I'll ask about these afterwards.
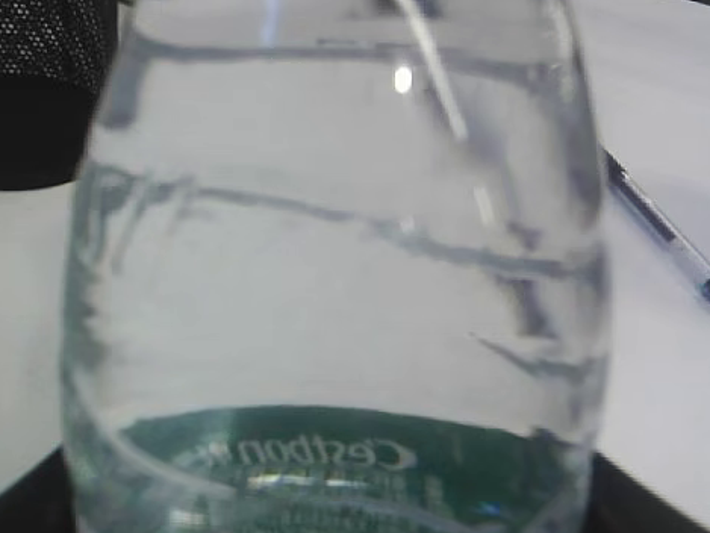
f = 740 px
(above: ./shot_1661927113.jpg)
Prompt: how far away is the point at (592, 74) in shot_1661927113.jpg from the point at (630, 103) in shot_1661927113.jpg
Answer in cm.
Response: 3.7

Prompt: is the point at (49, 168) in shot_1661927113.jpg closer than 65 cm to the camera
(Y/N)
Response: Y

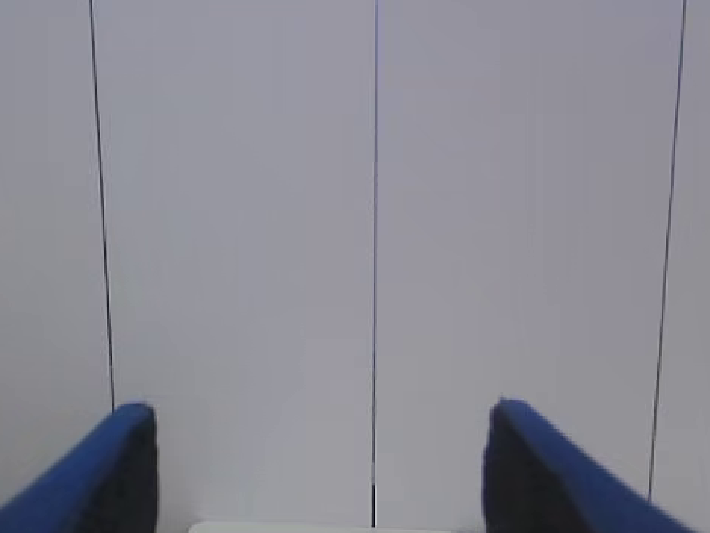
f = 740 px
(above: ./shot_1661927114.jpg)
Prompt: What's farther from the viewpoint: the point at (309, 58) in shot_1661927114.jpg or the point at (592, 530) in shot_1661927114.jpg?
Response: point at (309, 58) in shot_1661927114.jpg

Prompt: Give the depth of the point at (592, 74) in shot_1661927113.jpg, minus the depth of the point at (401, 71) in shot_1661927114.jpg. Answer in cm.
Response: -54.3

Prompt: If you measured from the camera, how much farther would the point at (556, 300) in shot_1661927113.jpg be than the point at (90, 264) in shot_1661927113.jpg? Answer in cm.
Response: 4.1

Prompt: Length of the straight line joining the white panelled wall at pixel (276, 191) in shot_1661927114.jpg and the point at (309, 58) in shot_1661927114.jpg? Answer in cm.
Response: 18.8

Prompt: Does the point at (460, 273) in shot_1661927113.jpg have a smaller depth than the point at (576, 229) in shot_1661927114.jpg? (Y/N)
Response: Y

